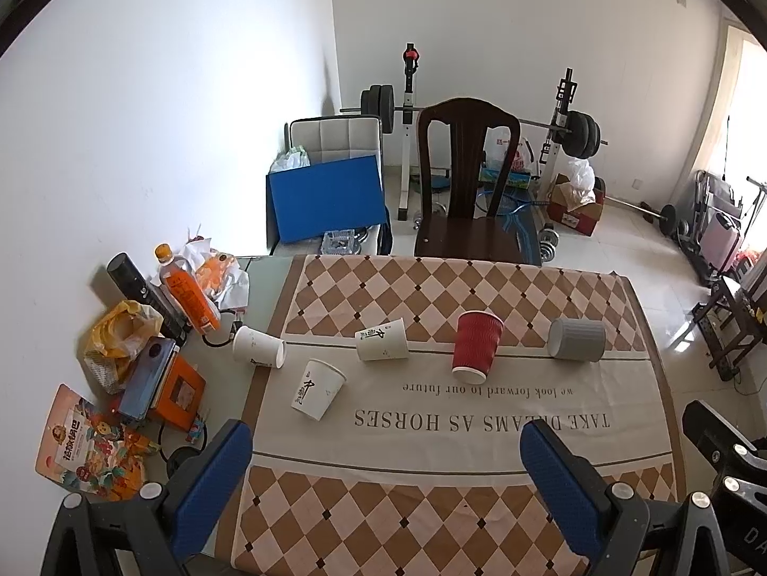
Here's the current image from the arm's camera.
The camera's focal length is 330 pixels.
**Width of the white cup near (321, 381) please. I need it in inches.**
It's about 2.4 inches across.

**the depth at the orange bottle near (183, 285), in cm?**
Looks like 53.2 centimeters.

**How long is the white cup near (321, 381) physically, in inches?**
3.6 inches.

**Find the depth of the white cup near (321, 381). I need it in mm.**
Close to 526 millimeters.

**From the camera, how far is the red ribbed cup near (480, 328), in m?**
0.556 meters.

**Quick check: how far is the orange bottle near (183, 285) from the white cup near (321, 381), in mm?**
That's roughly 325 millimeters.

